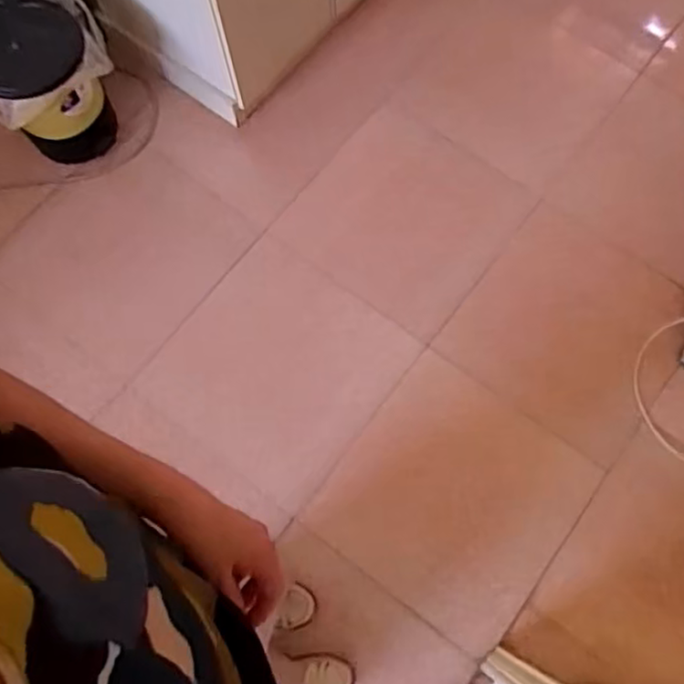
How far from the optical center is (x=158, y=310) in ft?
5.379

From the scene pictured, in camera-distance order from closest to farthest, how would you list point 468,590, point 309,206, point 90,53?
point 468,590 → point 90,53 → point 309,206

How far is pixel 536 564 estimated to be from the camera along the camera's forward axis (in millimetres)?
1324

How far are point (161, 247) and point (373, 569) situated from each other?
0.946 metres

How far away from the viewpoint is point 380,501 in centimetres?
143.4

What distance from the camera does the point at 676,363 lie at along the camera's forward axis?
1466 mm

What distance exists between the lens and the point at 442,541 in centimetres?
138.4

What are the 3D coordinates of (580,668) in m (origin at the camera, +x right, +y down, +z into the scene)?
(0.495, 0.678, 1.293)

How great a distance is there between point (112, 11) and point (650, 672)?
1.938 meters

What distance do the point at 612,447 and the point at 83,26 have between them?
1528 mm

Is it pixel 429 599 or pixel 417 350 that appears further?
pixel 417 350

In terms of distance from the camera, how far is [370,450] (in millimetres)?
1479

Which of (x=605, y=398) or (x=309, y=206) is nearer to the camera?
(x=605, y=398)

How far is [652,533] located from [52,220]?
1600 mm

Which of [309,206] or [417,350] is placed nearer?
[417,350]

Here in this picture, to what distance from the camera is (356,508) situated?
1430 millimetres

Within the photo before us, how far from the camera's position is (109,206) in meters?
1.687

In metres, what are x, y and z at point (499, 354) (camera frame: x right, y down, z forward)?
(0.370, 0.030, 1.503)

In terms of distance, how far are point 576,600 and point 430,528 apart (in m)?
0.332

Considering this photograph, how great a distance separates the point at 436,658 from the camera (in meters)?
1.349

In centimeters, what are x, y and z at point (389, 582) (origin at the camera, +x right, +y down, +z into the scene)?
(10.2, 51.5, 136.1)

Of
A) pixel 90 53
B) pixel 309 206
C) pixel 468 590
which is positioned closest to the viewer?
pixel 468 590

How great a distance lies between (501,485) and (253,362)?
662 mm
